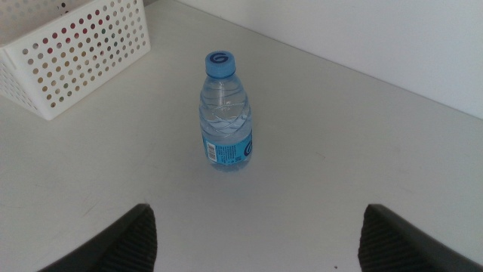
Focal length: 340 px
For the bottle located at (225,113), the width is 0.06 m.
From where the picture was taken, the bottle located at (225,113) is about 0.38 m away.
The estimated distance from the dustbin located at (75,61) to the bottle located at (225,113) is 0.29 m.
